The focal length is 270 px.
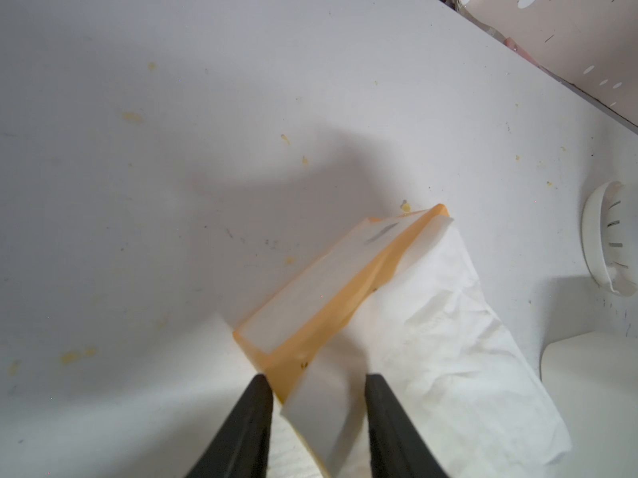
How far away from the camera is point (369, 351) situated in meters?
0.090

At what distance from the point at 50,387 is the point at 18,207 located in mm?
60

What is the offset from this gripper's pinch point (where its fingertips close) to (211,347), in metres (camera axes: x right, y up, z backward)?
(-0.048, 0.004, -0.024)

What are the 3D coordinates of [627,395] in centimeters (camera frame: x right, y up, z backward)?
(21.1, -10.0, -18.4)

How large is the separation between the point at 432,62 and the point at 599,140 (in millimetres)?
289

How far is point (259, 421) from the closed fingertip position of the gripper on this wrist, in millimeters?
24

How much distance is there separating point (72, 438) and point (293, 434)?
8.6cm

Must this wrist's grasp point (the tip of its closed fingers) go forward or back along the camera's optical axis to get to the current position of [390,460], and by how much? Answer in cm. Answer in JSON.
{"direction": "back", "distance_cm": 3.3}

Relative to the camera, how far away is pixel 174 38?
0.121 metres

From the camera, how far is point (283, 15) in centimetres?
14.6

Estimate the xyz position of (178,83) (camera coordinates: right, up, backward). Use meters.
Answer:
(-0.063, 0.066, -0.120)

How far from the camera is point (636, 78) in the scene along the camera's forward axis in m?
0.356

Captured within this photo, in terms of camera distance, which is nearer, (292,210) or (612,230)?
(292,210)

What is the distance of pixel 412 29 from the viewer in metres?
0.190

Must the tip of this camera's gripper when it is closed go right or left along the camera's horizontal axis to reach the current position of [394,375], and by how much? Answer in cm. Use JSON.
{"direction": "right", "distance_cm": 2.5}

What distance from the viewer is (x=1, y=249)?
93mm

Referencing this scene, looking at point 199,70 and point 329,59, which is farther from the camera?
point 329,59

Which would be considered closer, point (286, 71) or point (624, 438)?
point (286, 71)

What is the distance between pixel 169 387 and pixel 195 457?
30mm

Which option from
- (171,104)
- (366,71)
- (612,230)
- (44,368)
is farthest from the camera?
(612,230)

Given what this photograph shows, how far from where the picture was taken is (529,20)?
0.871 feet

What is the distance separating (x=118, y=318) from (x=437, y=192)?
19.2 centimetres

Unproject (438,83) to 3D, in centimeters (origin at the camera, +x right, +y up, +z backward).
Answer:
(9.0, 10.9, -19.8)

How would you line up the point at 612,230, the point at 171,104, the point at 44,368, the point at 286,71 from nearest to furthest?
the point at 44,368, the point at 171,104, the point at 286,71, the point at 612,230

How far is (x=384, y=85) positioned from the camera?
6.88 inches

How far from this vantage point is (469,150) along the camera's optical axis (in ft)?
0.689

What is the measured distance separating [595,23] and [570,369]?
0.329 meters
